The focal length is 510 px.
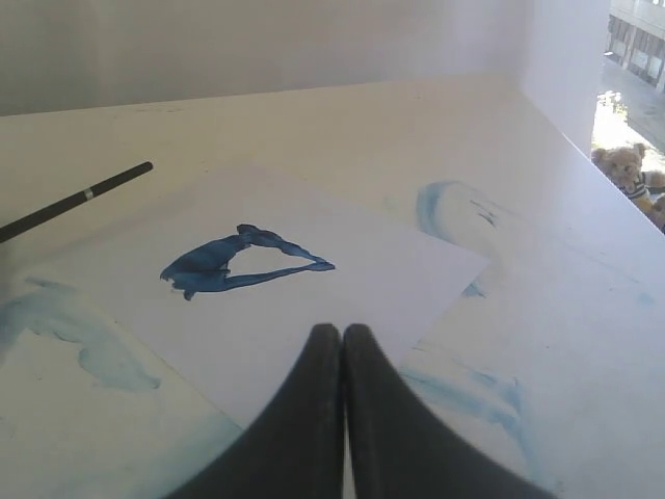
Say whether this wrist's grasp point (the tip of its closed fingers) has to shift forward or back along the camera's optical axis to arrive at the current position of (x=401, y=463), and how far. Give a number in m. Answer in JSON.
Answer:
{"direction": "back", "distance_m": 0.054}

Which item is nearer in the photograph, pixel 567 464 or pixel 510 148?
pixel 567 464

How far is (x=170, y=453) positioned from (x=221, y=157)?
35.3 cm

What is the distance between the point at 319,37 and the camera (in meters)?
0.745

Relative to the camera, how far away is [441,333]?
1.097 ft

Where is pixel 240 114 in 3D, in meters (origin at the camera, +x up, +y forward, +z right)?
(0.146, 0.667, -0.118)

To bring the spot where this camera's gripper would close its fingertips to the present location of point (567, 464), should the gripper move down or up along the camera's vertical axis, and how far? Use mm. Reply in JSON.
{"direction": "down", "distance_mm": 85}

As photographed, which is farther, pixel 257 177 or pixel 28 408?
pixel 257 177

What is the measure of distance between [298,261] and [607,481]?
0.799 ft

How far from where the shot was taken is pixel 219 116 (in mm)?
666

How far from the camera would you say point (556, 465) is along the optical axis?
0.259m

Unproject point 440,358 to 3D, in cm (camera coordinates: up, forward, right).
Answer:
(-8.1, 31.8, 6.7)

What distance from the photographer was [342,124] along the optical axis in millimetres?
617

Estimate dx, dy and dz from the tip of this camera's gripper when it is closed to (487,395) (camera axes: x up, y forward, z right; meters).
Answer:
(-0.062, 0.174, 0.088)

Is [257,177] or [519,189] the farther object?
[257,177]

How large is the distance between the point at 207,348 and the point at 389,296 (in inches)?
5.11

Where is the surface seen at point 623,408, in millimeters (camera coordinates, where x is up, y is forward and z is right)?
(-98, 282, 160)

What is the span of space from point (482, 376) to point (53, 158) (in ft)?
1.743

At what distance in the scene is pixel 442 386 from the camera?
301mm

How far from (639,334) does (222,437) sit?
0.852ft

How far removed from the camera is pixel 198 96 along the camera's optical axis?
784 mm

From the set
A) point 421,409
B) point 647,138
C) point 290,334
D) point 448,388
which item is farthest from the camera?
point 647,138

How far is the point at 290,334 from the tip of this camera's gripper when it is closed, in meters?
0.228

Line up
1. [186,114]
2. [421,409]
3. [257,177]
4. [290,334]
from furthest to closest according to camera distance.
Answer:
[186,114]
[257,177]
[290,334]
[421,409]

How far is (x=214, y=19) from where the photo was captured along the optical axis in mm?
724

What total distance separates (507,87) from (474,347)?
17.92 inches

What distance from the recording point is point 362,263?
398mm
